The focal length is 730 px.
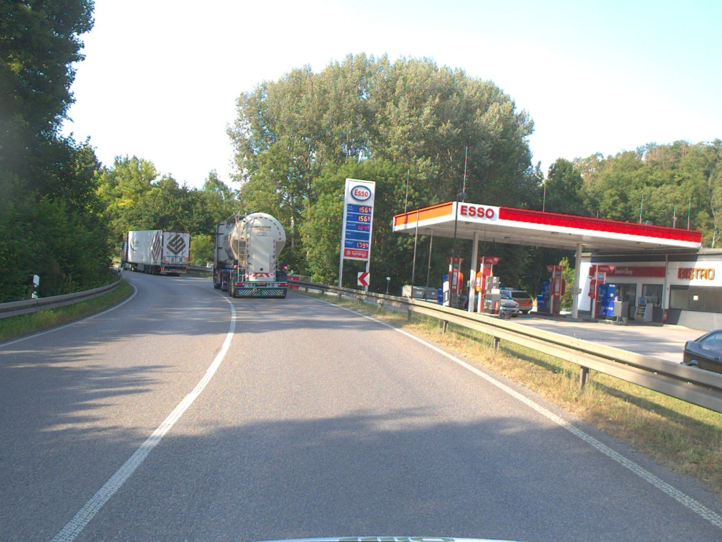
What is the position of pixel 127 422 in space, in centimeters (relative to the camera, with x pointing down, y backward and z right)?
(141, -714, -229)

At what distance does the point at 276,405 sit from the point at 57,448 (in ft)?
8.53

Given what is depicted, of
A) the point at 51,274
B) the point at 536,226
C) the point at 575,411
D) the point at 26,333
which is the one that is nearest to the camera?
the point at 575,411

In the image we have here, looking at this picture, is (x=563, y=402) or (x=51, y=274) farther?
(x=51, y=274)

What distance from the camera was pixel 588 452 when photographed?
6270mm

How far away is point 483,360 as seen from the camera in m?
12.3

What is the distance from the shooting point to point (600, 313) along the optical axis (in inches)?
1665

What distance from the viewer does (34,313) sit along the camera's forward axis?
17.9 m

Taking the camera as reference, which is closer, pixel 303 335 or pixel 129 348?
pixel 129 348

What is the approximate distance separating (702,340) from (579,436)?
9075mm

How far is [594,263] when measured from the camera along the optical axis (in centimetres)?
5155

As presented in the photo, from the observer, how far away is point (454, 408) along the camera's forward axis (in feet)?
26.6

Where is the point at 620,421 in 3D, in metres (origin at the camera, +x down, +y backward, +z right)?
(1.45, -7.41, 2.64)

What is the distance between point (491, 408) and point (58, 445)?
452 centimetres

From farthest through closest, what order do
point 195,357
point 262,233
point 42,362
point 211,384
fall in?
1. point 262,233
2. point 195,357
3. point 42,362
4. point 211,384

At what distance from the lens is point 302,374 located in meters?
10.6

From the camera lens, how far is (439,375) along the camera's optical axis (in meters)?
10.7

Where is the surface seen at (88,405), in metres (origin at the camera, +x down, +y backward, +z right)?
(1.42, -8.03, -3.01)

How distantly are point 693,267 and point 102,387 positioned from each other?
39793mm

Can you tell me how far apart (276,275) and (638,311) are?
2502 centimetres

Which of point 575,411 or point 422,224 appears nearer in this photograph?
point 575,411

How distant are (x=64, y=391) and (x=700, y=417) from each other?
24.8ft

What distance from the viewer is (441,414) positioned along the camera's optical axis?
25.5ft
